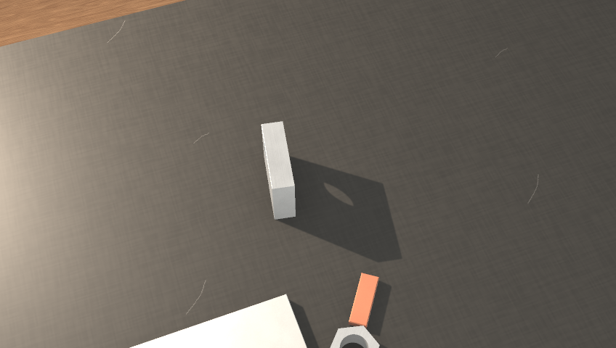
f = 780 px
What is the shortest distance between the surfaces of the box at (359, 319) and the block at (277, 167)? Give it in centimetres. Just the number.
8.9
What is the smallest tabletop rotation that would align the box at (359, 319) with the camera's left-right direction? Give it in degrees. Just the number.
74
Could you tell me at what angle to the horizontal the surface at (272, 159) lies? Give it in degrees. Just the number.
1
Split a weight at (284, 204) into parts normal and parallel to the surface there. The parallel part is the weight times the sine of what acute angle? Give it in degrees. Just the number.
90
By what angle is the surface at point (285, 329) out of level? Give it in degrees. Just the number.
0
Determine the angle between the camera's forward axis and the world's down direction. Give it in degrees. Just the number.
32
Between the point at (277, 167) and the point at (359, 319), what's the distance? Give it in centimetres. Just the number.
15.8
